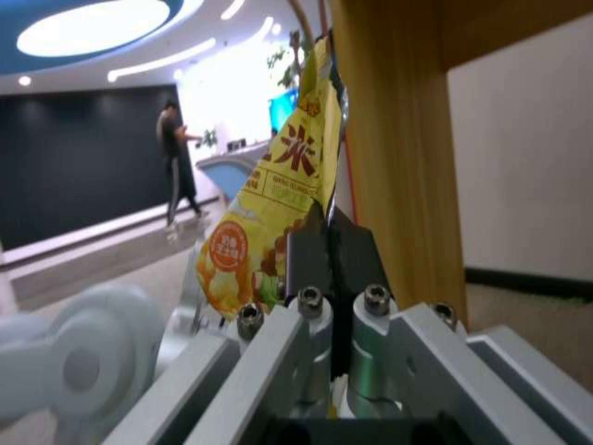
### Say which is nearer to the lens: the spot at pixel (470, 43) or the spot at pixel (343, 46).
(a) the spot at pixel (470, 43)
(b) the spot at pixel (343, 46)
b

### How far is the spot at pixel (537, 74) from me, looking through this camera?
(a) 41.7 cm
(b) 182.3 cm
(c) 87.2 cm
c

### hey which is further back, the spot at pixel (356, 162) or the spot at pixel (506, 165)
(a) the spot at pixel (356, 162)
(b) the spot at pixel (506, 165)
b

